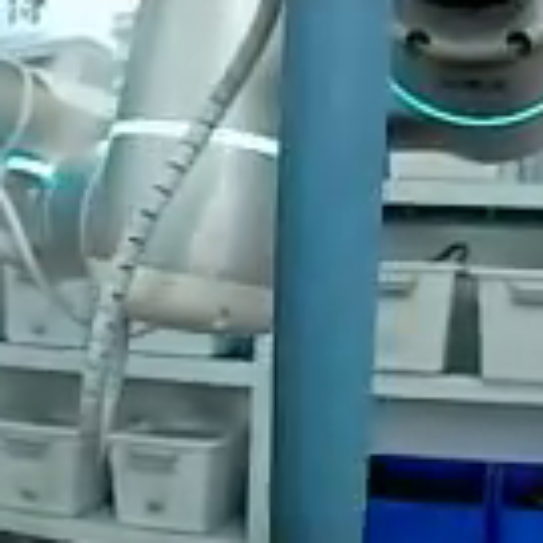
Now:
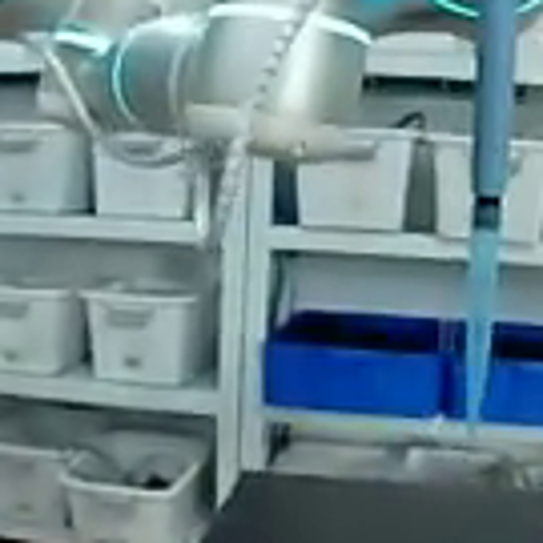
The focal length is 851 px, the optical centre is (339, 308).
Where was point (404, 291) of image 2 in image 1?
[444, 434]
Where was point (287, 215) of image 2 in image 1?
hidden
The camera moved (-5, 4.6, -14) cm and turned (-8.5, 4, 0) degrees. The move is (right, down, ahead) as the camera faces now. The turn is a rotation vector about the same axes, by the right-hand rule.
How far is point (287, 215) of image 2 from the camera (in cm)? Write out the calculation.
Match in image 1: hidden, so can't triangulate
Depth ≈ 206.2 cm
